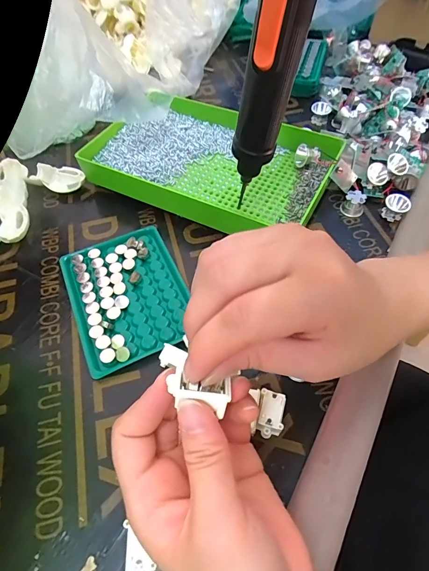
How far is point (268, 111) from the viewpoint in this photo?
247mm

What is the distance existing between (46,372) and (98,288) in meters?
0.08

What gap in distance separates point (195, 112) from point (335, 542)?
42.4cm

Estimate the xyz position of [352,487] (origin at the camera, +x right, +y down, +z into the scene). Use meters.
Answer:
(0.082, 0.120, 0.205)

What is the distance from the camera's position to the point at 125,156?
0.37 metres

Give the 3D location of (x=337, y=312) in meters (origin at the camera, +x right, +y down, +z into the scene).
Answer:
(0.048, 0.010, 0.135)

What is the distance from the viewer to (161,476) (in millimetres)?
163

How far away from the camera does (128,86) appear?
1.296ft

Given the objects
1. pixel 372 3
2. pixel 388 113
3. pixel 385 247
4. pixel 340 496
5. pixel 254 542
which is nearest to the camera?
pixel 254 542

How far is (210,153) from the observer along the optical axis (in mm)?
389

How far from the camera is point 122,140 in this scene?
390 mm

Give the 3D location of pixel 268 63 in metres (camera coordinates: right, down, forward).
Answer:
(0.032, -0.131, 0.204)

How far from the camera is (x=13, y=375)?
26.7 cm

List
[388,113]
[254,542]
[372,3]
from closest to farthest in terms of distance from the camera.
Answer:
[254,542] → [388,113] → [372,3]

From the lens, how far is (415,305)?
18.7 centimetres

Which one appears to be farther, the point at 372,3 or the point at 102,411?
the point at 372,3

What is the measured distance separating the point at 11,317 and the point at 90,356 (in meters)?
0.09

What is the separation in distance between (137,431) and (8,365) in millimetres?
162

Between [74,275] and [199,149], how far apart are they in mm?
199

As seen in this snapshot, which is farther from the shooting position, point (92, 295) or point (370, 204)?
point (370, 204)

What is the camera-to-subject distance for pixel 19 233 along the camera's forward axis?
0.33 metres

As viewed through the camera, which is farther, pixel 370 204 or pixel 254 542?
pixel 370 204

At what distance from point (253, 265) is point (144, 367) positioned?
0.530ft
